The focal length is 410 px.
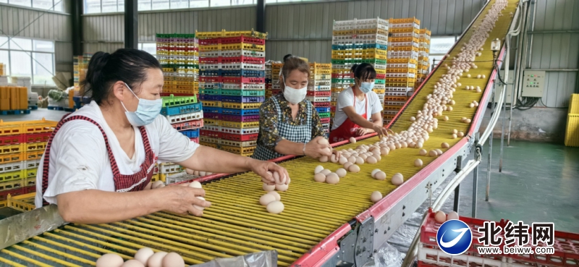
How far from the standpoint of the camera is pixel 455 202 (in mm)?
3420

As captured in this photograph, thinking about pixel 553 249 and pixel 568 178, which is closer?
pixel 553 249

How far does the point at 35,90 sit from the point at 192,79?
15594 mm

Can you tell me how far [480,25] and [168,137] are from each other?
948cm

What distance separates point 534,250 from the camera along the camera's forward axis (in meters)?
1.39

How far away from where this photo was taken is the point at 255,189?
2.07 m

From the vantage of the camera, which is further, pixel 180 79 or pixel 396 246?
pixel 180 79

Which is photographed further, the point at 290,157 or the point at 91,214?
the point at 290,157

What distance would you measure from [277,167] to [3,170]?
320 cm

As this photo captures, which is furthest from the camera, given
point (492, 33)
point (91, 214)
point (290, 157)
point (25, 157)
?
point (492, 33)

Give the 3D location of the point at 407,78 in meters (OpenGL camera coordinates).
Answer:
(2.63, 1.23, -9.09)

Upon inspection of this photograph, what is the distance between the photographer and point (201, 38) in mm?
7500

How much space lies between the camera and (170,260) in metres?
1.20

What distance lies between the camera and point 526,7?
8.34 meters

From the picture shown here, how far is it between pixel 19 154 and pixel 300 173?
3.03 m

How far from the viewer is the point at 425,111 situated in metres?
5.28

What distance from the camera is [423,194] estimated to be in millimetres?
2459

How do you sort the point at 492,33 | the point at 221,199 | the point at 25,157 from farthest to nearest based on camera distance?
1. the point at 492,33
2. the point at 25,157
3. the point at 221,199

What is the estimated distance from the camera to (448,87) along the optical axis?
243 inches

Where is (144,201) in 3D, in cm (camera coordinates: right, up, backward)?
(-52, -24, -145)

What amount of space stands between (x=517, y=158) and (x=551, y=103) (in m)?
4.84

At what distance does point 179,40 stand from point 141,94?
23.2 ft

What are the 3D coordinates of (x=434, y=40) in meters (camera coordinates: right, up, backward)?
(5.20, 3.32, -14.59)
